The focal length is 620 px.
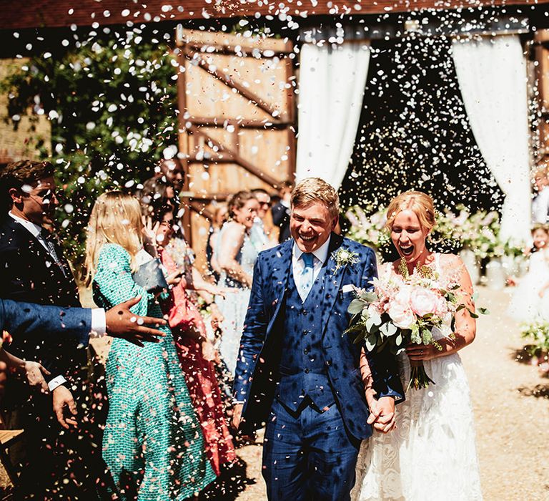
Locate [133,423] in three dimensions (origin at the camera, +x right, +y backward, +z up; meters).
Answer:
(-0.76, -3.34, -0.93)

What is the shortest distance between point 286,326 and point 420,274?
0.68 m

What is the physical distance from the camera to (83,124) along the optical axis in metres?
10.1

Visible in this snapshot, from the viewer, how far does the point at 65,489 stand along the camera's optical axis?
350cm

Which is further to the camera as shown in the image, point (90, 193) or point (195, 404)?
point (90, 193)

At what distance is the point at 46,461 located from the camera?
323 cm

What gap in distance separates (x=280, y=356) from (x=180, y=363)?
119 cm

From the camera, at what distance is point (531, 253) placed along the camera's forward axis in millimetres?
7238

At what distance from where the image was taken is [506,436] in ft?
14.8

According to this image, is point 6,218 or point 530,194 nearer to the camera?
point 6,218

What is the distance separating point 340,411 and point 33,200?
1.80 meters

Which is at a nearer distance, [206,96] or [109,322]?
[109,322]

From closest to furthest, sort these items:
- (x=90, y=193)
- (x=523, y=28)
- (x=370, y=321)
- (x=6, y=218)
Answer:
(x=370, y=321) → (x=6, y=218) → (x=523, y=28) → (x=90, y=193)

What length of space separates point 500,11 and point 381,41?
1580 mm

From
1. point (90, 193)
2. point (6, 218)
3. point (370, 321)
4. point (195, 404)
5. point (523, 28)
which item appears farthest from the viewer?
point (90, 193)

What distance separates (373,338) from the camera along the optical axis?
261cm

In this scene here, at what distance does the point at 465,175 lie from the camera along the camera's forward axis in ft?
35.0

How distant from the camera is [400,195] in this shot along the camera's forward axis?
9.86 ft

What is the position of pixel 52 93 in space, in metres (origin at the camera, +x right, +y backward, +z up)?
(-3.57, -9.95, 2.53)

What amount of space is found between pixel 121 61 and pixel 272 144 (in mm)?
3099

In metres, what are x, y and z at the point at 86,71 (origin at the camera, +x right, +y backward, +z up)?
(-2.95, -9.66, 2.80)

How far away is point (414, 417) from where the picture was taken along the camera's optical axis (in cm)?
290

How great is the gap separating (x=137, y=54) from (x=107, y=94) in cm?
104
